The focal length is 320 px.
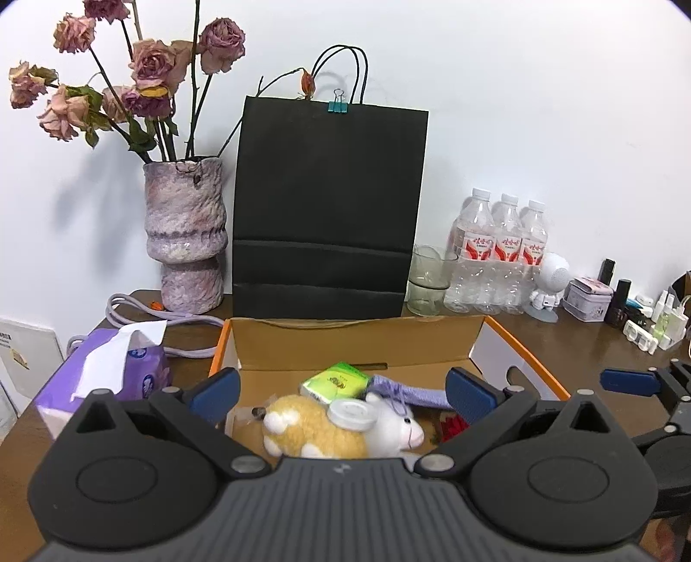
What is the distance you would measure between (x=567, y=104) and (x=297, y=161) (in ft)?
1.826

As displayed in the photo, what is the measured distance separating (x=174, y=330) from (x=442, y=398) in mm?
372

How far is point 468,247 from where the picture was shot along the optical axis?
0.511 metres

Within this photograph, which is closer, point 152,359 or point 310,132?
point 152,359

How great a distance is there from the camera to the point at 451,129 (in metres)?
0.479

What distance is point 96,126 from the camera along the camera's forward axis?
286 millimetres

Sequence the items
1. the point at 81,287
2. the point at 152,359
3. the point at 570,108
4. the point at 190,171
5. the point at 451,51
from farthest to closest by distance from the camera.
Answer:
the point at 81,287, the point at 570,108, the point at 451,51, the point at 190,171, the point at 152,359

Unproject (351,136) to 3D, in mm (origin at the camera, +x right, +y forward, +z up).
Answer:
(11, 389, 202)

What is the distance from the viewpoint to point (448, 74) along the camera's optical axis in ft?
1.432

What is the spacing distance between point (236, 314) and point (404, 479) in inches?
17.00

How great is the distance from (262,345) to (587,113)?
2.481 feet

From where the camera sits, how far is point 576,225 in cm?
55.8

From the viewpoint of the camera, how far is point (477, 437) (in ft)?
0.223

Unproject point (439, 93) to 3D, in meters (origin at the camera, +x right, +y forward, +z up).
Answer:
(0.162, 0.452, 0.332)

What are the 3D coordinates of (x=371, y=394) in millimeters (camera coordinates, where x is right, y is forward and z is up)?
(26, 280, -93)

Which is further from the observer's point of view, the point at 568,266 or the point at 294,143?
the point at 568,266

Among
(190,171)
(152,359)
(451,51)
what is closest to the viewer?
(152,359)

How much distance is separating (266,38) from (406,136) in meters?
0.294

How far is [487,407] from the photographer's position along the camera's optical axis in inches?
3.93

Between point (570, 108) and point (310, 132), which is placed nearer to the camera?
point (310, 132)

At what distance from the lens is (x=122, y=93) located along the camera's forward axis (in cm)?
31.0

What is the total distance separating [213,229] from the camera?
43.8 cm

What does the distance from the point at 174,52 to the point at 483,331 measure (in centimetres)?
51.0
